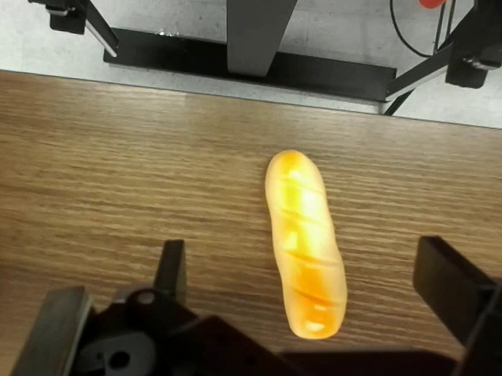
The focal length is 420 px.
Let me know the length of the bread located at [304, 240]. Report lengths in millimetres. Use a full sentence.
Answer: In real life, the bread located at [304, 240] is about 108 millimetres long.
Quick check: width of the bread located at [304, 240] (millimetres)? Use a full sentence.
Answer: To grasp the bread located at [304, 240], the gripper must open about 35 millimetres.
